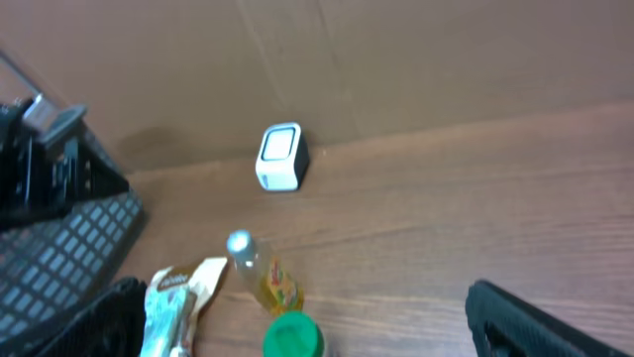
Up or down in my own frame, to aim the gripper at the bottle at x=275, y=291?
Go down.
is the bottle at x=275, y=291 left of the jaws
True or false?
True.
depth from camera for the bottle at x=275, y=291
Somewhere near 41.5 cm.
